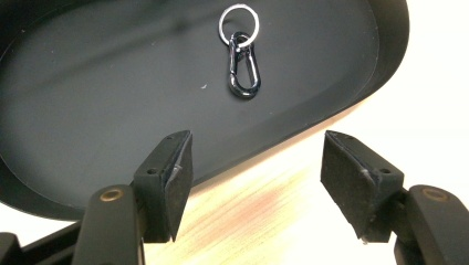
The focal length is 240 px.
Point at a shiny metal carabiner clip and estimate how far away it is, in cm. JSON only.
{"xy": [247, 93], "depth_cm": 17.3}
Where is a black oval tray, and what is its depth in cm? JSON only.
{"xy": [114, 64], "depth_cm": 16.5}
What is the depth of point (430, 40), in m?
0.211
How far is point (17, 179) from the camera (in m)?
0.144
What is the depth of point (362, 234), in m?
0.075
